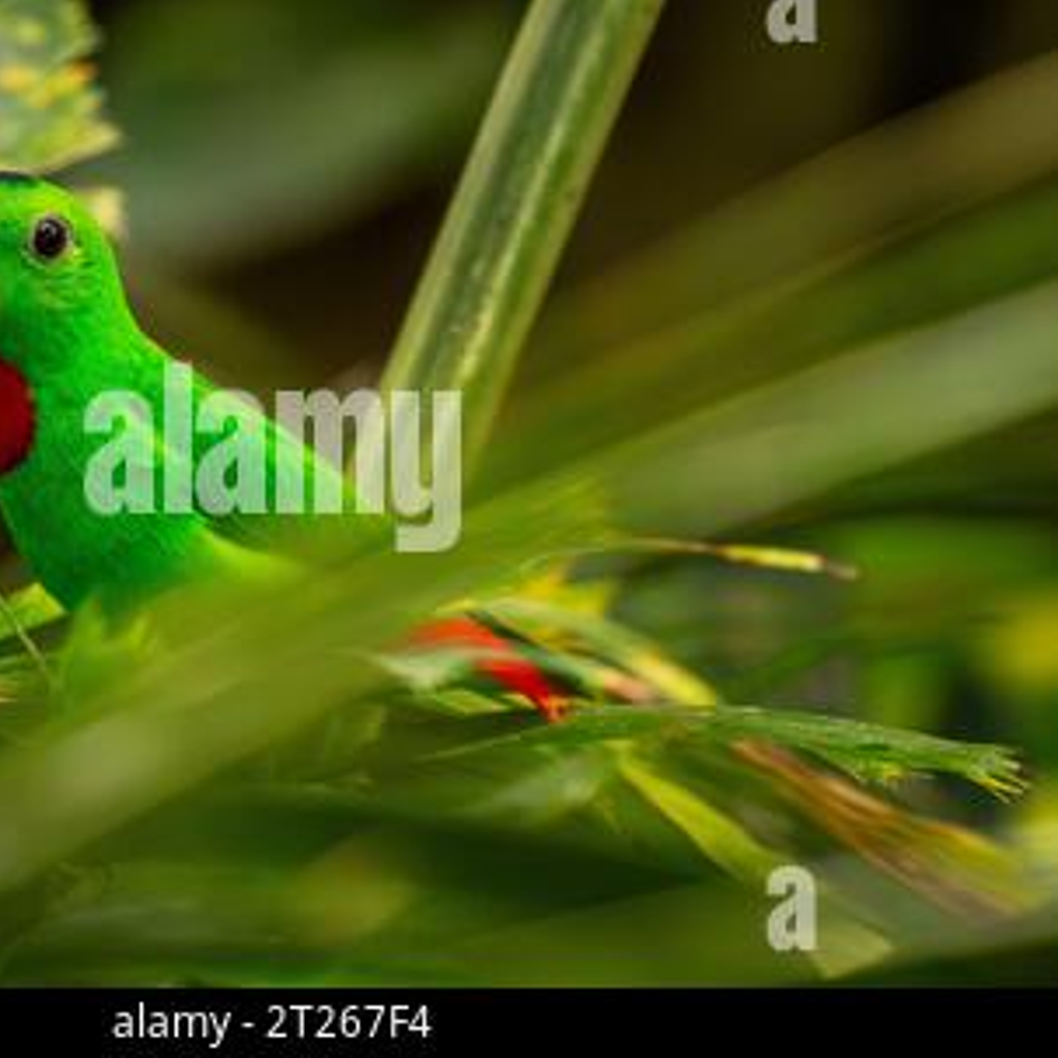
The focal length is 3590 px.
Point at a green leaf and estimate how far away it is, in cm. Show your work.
Position in the image: (797, 735)
Edge pixels: (462, 748), (1014, 762)
Span in the image = sqrt((1014 - 462)^2 + (762 - 748)^2) = 552 px
True span: about 8.0 cm
Distance = focal length * true span / span in the image = 3590 * 8.0 / 552 = 52.0 cm
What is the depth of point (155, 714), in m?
0.446
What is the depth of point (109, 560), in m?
0.637
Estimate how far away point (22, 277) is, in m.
0.650
